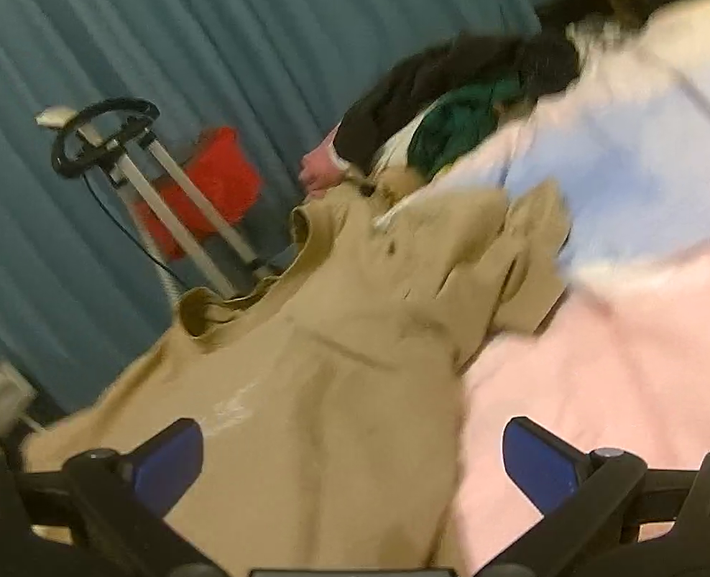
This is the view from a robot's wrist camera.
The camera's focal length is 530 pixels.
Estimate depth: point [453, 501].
~10 inches
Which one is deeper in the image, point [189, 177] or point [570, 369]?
Point [189, 177]
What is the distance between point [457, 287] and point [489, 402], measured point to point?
~3 inches
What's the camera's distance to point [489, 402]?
~11 inches
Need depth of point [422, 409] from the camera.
~12 inches
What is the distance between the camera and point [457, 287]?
~13 inches
